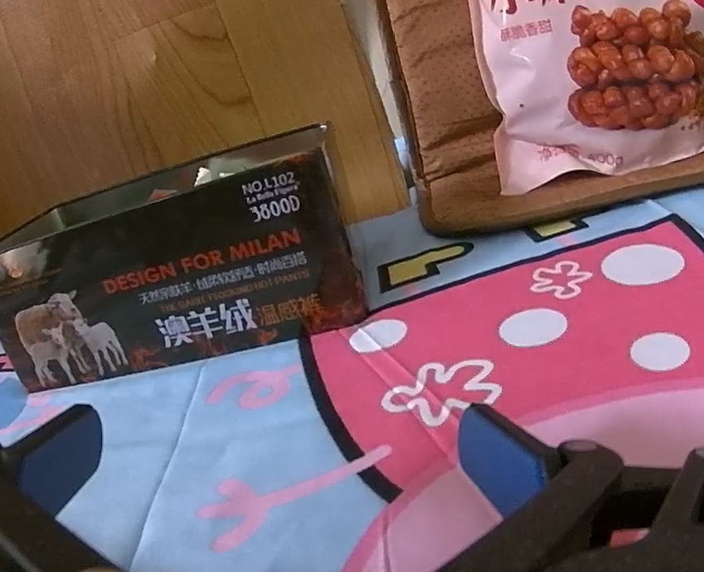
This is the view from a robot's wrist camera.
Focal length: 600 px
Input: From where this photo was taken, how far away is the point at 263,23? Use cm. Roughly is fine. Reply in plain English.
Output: As far as I can tell, the point at 263,23 is 42 cm from the camera.
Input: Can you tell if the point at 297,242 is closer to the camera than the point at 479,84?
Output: yes
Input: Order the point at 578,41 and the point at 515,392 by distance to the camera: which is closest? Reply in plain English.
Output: Comparing the point at 578,41 and the point at 515,392, the smaller distance from the camera belongs to the point at 515,392.
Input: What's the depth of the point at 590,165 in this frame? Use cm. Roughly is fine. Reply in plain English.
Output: The depth at the point at 590,165 is 36 cm.
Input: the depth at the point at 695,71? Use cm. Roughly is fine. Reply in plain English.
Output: The picture puts the point at 695,71 at a depth of 33 cm.
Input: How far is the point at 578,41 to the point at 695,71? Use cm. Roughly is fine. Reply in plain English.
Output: Measured in 3D, the distance from the point at 578,41 to the point at 695,71 is 9 cm.
